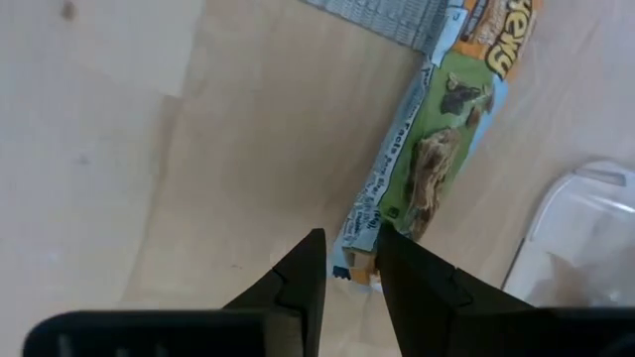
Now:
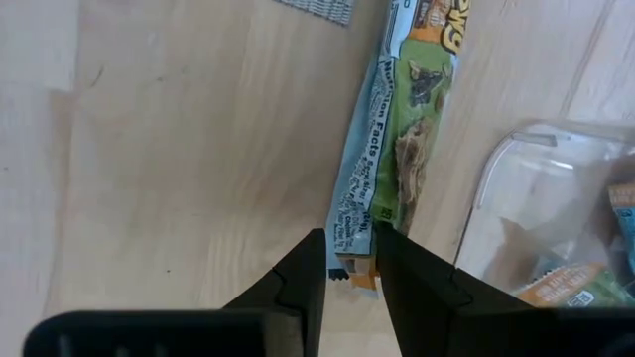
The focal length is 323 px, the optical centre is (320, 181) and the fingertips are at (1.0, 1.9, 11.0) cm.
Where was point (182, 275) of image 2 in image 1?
[246, 271]
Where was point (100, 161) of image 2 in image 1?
[191, 162]
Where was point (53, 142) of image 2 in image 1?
[156, 141]
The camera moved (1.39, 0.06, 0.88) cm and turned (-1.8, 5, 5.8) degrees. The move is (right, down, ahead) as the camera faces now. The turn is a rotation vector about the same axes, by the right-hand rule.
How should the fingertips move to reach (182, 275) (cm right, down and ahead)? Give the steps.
In image 1: (246, 271)
Lens distortion: small
Corrected for the turn = (246, 271) rotated by (1.8, -5, -5.8) degrees = (226, 271)
Shift in x = 226 − 182 = 44 px
Pixels from centre = 226 − 320 = -94 px
Depth = (focal length × move right − pixels from centre × move ahead) ÷ shift = (323 × 1.39 − (-94) × 0.88) ÷ 44 = (448.97 − (-82.72)) ÷ 44 = 531.69 ÷ 44 = 12.1 cm
Right of the camera = (x − centre x) × depth ÷ focal length = (182 − 320) × 12.1 ÷ 323 = -5.2 cm
Down from the camera = (y − centre y) × depth ÷ focal length = (275 − 181) × 12.1 ÷ 323 = 3.5 cm
Offset = (right, down, depth) − fingertips = (-5.2, 3.5, 12.1) − (1.0, 1.9, 11.0) = (-6.2, 1.6, 1.1) cm
Between the fingers? no
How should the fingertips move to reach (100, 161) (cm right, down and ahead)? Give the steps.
In image 1: (191, 162)
Lens distortion: small
Corrected for the turn = (191, 162) rotated by (1.8, -5, -5.8) degrees = (155, 166)
Shift in x = 155 − 100 = 55 px
Pixels from centre = 155 − 320 = -165 px
Depth = (focal length × move right − pixels from centre × move ahead) ÷ shift = (323 × 1.39 − (-165) × 0.88) ÷ 55 = (448.97 − (-145.2)) ÷ 55 = 594.17 ÷ 55 = 10.8 cm
Right of the camera = (x − centre x) × depth ÷ focal length = (100 − 320) × 10.8 ÷ 323 = -7.4 cm
Down from the camera = (y − centre y) × depth ÷ focal length = (161 − 181) × 10.8 ÷ 323 = -0.7 cm
Offset = (right, down, depth) − fingertips = (-7.4, -0.7, 10.8) − (1.0, 1.9, 11.0) = (-8.4, -2.6, -0.2) cm
Between the fingers? no
